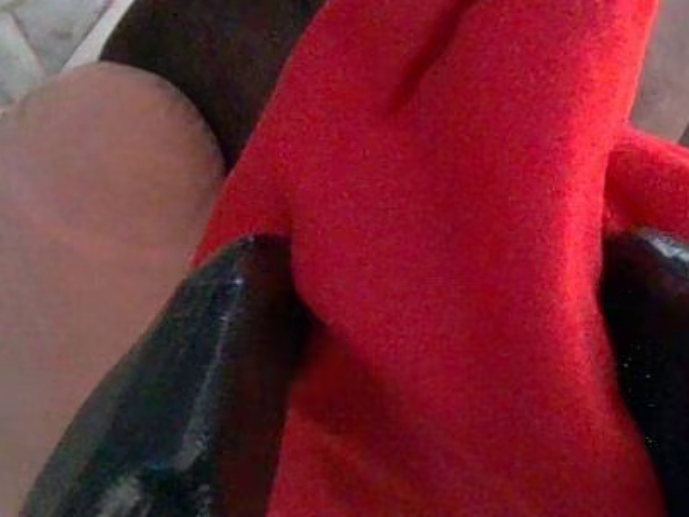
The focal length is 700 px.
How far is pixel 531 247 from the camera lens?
75mm

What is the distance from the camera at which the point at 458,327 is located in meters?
0.08

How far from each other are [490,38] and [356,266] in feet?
0.11

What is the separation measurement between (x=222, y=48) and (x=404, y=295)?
12.45 inches

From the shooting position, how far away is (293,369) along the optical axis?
92mm

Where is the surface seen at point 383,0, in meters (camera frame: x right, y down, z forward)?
(0.006, -0.037, 0.096)

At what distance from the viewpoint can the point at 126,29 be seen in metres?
0.46

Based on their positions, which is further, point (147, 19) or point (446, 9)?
point (147, 19)

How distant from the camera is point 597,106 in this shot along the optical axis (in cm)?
7.8

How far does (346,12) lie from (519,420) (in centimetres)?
6.3

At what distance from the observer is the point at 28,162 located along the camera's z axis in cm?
42.5

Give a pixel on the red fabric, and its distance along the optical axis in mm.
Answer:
(470,322), 78 mm

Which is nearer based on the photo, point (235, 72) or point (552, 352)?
point (552, 352)

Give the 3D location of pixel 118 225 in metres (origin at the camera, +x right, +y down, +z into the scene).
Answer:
(-0.124, -0.019, 0.392)

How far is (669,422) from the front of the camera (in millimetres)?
73

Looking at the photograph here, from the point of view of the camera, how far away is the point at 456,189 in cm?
8.2

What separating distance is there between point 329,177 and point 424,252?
0.061 feet

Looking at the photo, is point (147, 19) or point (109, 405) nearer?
point (109, 405)
